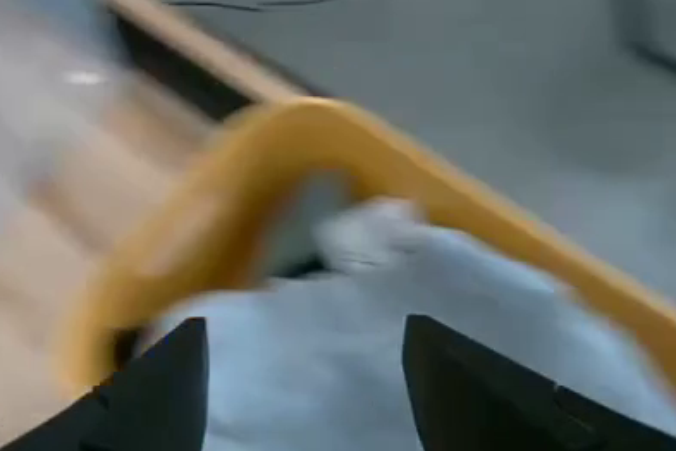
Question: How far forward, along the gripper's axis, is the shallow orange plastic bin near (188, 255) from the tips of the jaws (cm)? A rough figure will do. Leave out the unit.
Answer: 11

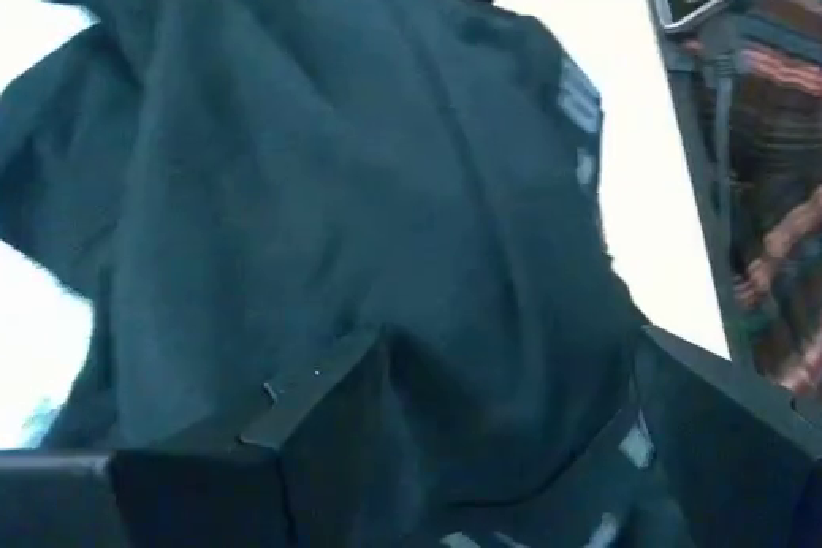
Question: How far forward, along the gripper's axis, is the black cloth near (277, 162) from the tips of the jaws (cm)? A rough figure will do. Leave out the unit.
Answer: 3

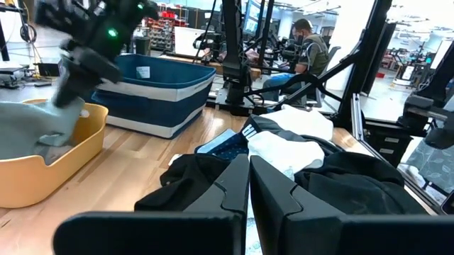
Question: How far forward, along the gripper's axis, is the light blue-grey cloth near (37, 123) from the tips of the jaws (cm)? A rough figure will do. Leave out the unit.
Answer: 22

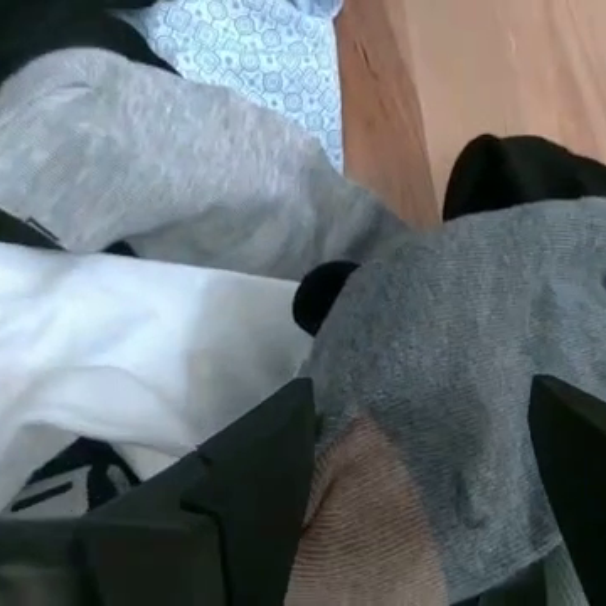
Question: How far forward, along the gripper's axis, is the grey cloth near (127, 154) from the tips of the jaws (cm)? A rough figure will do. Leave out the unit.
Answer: 4

